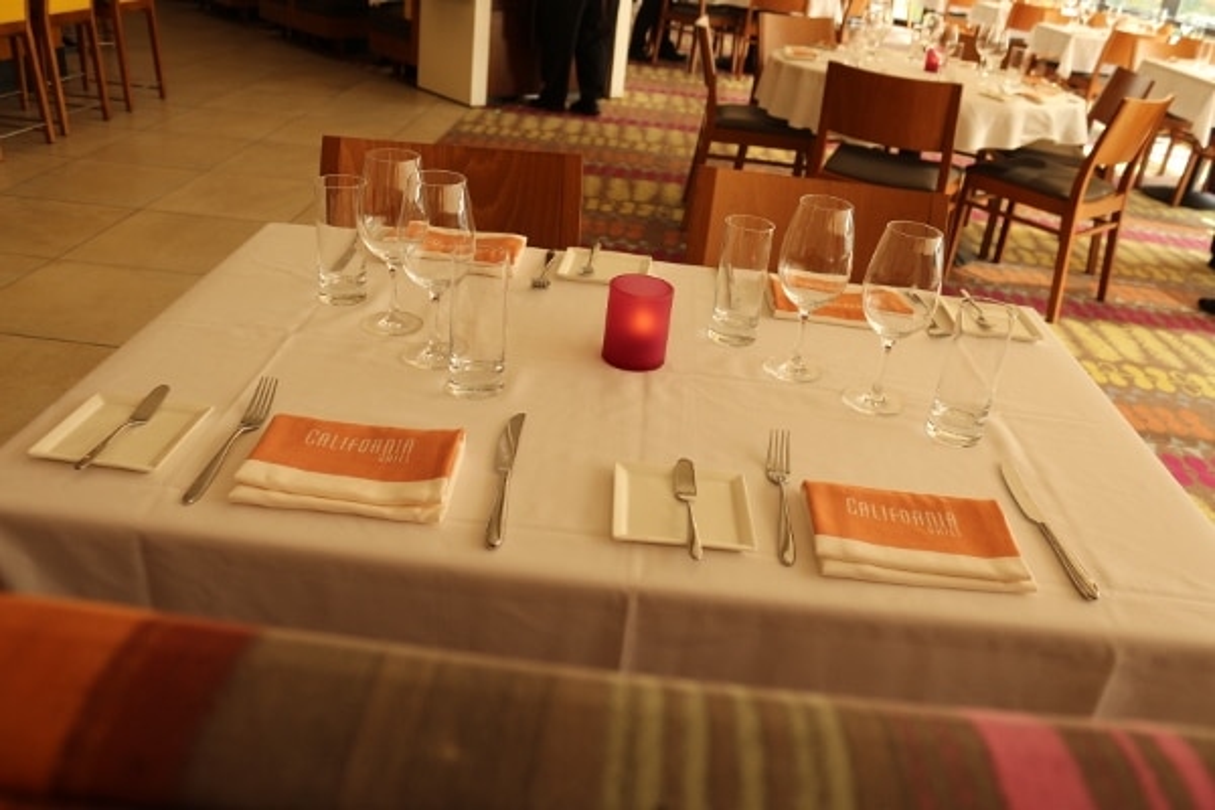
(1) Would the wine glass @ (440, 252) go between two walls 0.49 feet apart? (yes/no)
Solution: Yes
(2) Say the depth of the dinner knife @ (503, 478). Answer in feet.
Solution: Roughly 4.5 feet
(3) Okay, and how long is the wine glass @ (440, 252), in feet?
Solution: Roughly 0.7 feet
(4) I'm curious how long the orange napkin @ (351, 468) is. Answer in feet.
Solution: Roughly 0.7 feet
